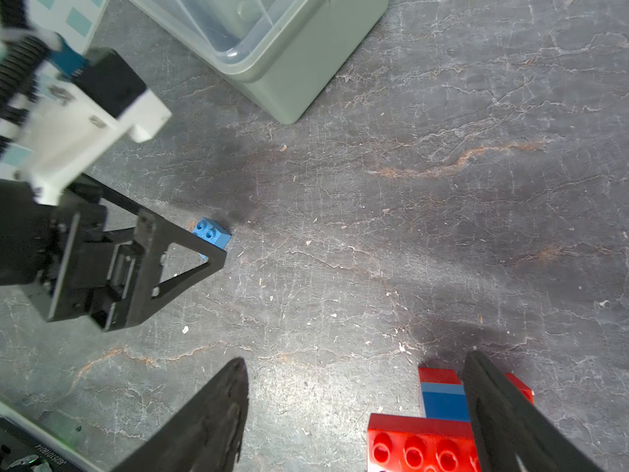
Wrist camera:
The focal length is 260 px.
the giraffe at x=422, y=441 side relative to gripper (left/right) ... right
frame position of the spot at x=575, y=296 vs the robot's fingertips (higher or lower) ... higher
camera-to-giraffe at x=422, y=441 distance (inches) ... 5
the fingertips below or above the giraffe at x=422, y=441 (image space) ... above
